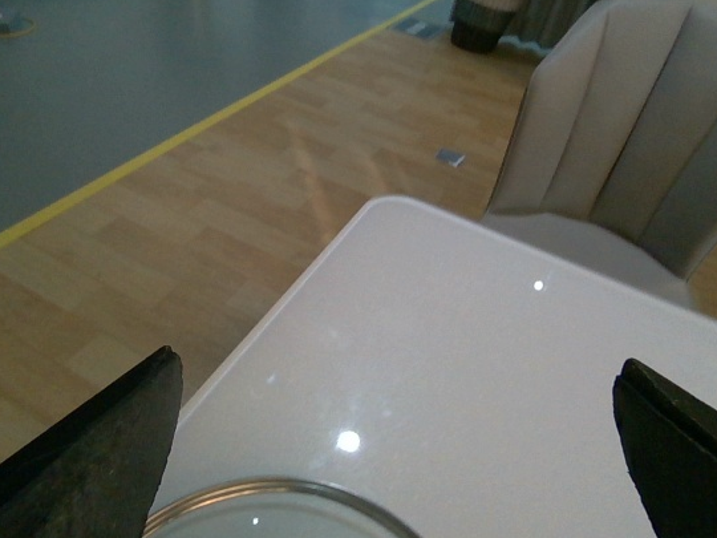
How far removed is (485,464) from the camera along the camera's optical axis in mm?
392

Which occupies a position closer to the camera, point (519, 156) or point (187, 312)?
point (519, 156)

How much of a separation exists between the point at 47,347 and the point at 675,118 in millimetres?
1522

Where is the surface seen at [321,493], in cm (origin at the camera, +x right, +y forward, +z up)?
(-2.4, 34.8, -14.7)

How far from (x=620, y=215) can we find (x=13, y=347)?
1.486 meters

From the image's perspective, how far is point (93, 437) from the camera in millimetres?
72

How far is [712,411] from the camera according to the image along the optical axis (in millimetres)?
85

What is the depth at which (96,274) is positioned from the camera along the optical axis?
1515mm

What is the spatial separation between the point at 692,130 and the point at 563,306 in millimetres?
749

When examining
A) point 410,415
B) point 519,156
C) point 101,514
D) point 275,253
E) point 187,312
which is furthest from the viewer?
point 275,253

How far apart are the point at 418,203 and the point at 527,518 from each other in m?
0.367

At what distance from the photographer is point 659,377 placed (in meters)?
0.093

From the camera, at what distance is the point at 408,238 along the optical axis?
1.906ft

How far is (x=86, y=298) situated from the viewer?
1.447 m

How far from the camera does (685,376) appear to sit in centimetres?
49.4

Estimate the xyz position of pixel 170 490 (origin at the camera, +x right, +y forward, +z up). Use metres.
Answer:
(-0.117, 0.329, -0.138)

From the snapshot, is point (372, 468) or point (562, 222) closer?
point (372, 468)

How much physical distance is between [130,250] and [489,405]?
1435 millimetres

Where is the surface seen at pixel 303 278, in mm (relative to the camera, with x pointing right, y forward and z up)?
(-53, 505, -9)

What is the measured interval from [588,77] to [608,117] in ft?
0.326

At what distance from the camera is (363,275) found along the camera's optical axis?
20.64 inches

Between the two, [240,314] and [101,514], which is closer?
[101,514]

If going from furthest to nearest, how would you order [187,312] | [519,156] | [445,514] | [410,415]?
[187,312]
[519,156]
[410,415]
[445,514]
